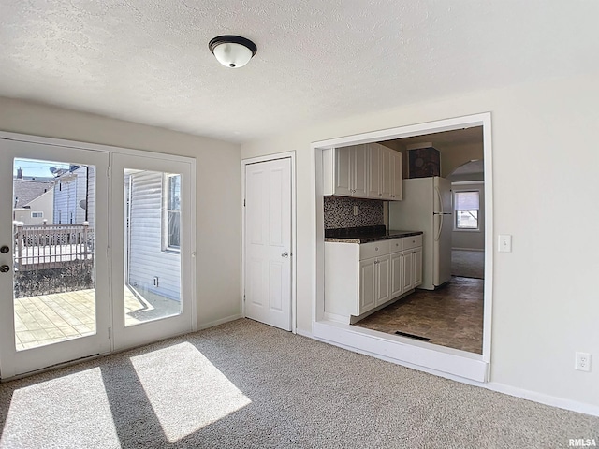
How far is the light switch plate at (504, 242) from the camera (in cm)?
256.6
